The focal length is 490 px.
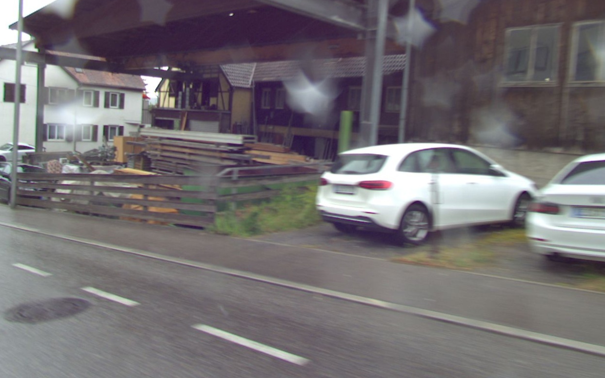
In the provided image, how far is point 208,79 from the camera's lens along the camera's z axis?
106 feet

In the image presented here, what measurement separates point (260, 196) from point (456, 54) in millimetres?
5886

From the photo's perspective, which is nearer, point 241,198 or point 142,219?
point 241,198

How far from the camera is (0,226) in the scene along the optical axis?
417 inches

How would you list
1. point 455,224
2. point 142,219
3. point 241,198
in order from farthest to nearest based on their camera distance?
1. point 142,219
2. point 241,198
3. point 455,224

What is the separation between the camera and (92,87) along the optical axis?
35422 mm

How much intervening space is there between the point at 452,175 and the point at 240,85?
25303 mm

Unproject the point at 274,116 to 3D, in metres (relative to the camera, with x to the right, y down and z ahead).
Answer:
(-1.80, -4.59, 31.28)

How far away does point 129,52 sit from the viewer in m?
28.5

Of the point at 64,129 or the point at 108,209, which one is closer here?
the point at 108,209

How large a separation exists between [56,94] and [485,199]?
110 feet

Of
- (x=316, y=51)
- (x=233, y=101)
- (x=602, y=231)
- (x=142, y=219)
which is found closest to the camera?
(x=602, y=231)

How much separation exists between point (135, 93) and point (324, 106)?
18.8m

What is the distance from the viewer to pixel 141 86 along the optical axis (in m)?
39.3

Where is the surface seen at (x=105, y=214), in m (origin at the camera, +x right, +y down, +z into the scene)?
(-4.47, 0.58, 10.73)

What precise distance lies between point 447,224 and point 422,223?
1.90ft

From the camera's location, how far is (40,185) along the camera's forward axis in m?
12.7

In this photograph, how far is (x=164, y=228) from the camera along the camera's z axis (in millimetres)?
11465

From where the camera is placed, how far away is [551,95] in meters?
10.3

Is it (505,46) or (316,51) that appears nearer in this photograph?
(505,46)

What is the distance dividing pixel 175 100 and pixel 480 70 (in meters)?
27.4

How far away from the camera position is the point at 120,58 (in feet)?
95.4

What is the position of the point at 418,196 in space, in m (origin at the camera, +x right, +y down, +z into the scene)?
(1.74, 0.10, 7.59)
